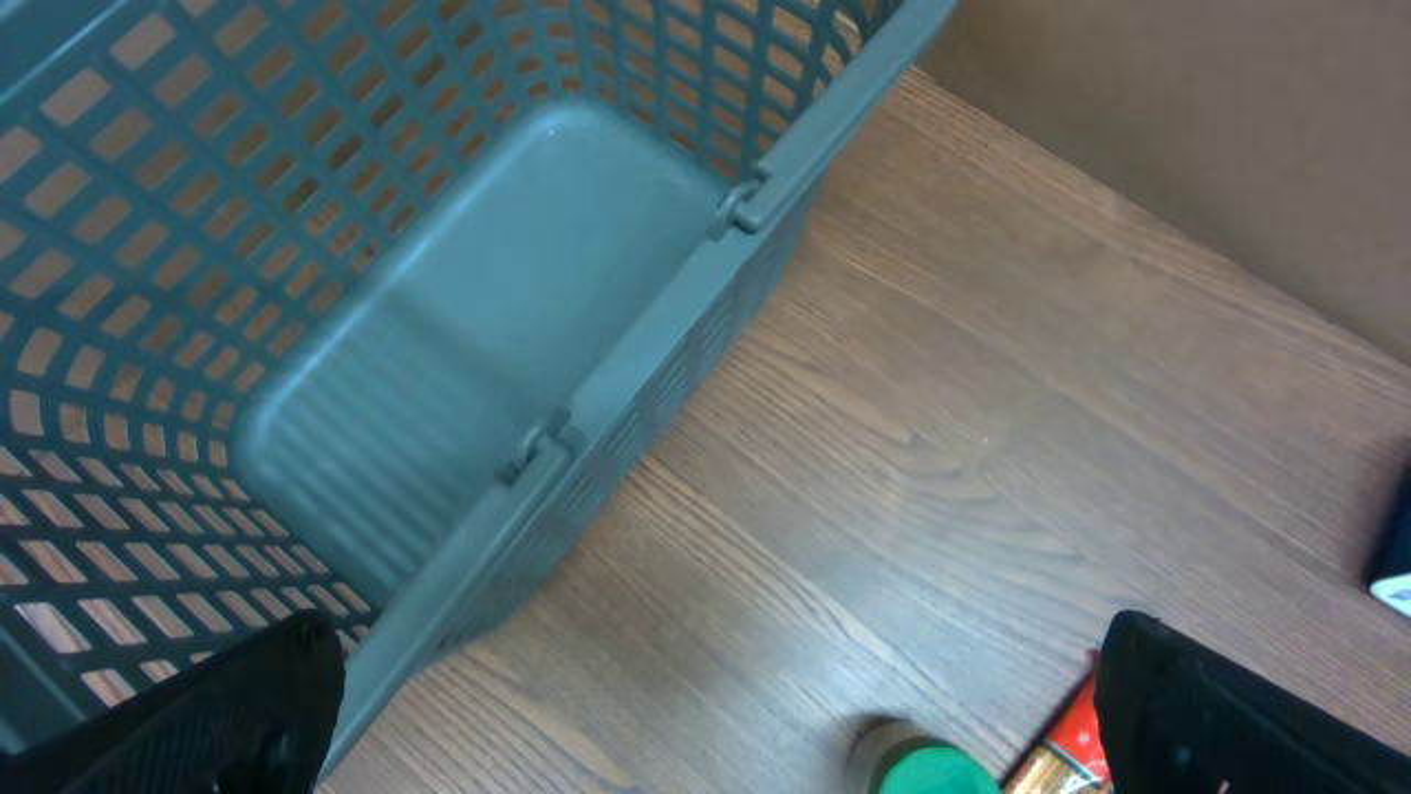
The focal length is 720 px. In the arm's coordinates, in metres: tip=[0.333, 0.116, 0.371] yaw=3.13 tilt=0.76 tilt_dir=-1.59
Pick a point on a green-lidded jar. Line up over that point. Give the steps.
Green-lidded jar: pixel (905, 762)
Where the gripper would land: (699, 630)
Error right in the image: about 0.103 m
Error up in the image: about -0.062 m
Image right, in the arm's axes = (cos(yaw), sin(yaw)) = (cos(3.13), sin(3.13)) = (-1.000, 0.012)
Image up, in the arm's axes = (-sin(yaw), cos(yaw)) = (-0.012, -1.000)
Move = error right * image right + error up * image up = 0.103 * (-1.000, 0.012) + (-0.062) * (-0.012, -1.000) = (-0.102, 0.063) m
Goal = tip + move = (0.333, 0.116) + (-0.102, 0.063) = (0.231, 0.179) m
Distance to move = sqrt((-0.102)^2 + 0.063^2) = 0.120 m
Already lined up (within 0.02 m)? 0.120 >= 0.02, so no
